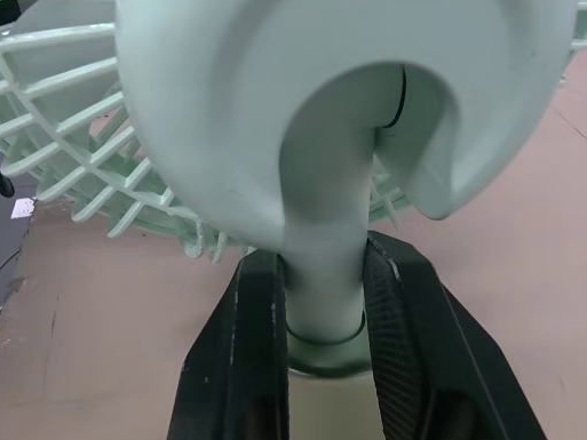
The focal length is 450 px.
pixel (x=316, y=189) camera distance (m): 0.071
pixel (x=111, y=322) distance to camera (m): 0.229
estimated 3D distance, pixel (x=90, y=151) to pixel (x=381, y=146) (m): 0.051
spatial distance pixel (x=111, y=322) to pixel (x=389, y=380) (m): 0.192
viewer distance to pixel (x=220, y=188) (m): 0.057
